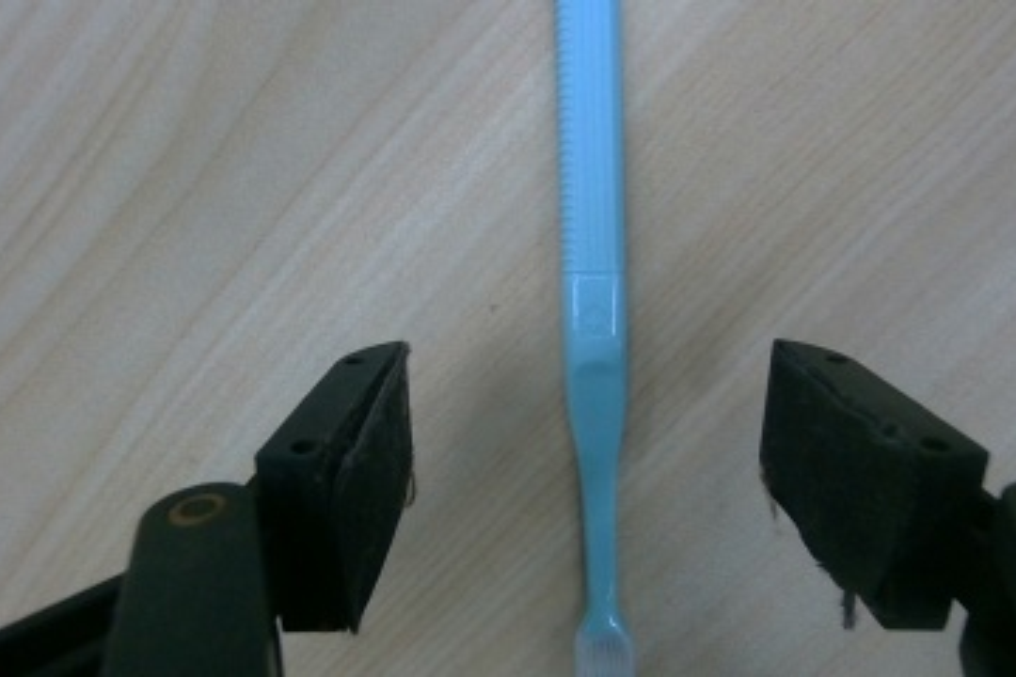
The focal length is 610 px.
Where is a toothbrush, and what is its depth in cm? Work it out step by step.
Pixel: (594, 227)
Opposite edges: (566, 339), (625, 337)
Apparent size = √((625 − 566)² + (339 − 337)²) = 59 px
True size ≈ 1.2 cm
Depth = focal length × true size ÷ apparent size = 610 × 1.2 ÷ 59 = 12.4 cm
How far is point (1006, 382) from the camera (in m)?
0.12
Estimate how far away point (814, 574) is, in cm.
13.2
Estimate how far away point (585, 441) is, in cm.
12.8
